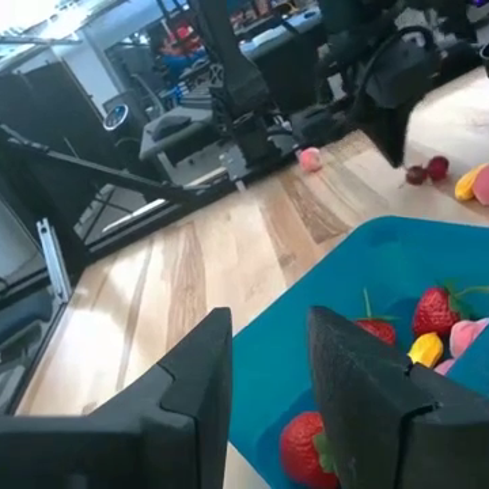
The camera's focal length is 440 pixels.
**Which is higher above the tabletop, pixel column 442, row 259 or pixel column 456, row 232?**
Pixel column 456, row 232.

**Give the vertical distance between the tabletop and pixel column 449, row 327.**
0.018 metres.

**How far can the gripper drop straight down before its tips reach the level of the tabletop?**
0.168 metres.

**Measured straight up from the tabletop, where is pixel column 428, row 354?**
0.017 metres.

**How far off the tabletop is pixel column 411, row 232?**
0.059 metres.

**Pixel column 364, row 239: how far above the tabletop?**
0.061 metres.

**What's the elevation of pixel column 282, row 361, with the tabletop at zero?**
0.034 metres.

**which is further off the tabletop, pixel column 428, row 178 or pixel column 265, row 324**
Pixel column 265, row 324.

